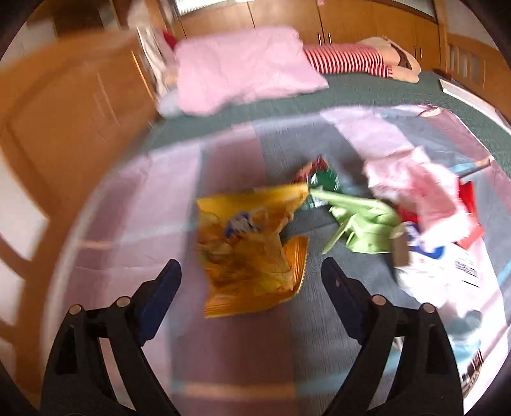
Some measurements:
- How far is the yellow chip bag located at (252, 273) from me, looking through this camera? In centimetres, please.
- Estimated at 16.9 centimetres.
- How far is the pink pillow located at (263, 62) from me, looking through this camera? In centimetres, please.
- Estimated at 49.2 centimetres.
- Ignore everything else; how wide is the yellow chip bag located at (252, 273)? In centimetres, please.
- Maybe 9.0 centimetres.
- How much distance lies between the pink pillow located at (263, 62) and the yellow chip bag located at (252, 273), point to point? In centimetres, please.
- 60.4 centimetres
